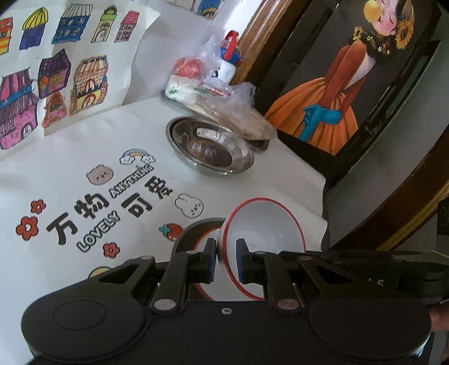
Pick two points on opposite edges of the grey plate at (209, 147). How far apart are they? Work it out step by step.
Physical span ≈ 16.2 cm
Edges: (165, 129), (251, 166)
Span in the image = √((251 - 165)² + (166 - 129)²) = 94 px
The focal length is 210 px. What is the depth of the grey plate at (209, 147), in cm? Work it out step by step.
Distance from the camera = focal length × physical span / span in the image = 210 × 16.2 / 94 = 36.2 cm
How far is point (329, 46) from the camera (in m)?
0.66
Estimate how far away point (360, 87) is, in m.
0.83
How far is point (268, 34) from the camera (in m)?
0.48
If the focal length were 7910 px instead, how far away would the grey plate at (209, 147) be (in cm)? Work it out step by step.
Distance from the camera = focal length × physical span / span in the image = 7910 × 16.2 / 94 = 1363.2 cm
